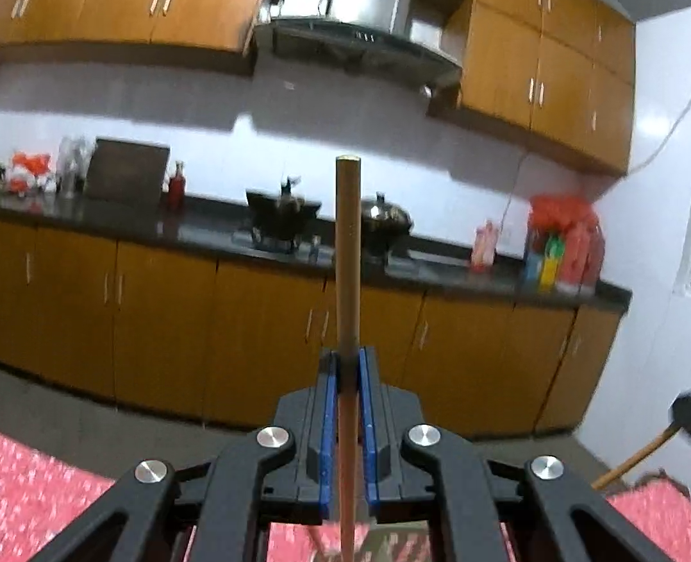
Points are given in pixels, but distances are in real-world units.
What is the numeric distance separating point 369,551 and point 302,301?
1119 mm

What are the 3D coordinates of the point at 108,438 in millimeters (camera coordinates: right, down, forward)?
(-883, 601, 1204)

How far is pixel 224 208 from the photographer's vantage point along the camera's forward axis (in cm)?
178.8

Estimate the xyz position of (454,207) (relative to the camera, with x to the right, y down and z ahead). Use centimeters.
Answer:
(57.3, -38.1, 199.5)

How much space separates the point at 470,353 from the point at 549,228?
0.906 m

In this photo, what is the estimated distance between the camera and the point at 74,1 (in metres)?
1.089

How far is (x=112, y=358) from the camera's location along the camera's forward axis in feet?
4.329

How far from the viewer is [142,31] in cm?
120.7

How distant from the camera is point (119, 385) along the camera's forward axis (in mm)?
1350

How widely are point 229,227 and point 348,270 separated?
1.573 m

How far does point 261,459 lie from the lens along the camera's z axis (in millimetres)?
73

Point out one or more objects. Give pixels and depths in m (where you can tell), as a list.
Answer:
- wooden chopstick (347, 260): 0.102 m
- dark counter (196, 222)

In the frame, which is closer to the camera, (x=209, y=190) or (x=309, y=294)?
(x=309, y=294)

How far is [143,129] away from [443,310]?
1605 mm

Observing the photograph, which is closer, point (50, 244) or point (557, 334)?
point (50, 244)

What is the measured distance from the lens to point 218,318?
1348mm

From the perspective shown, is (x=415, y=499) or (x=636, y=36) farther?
(x=636, y=36)

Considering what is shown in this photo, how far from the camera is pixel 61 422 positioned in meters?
1.168
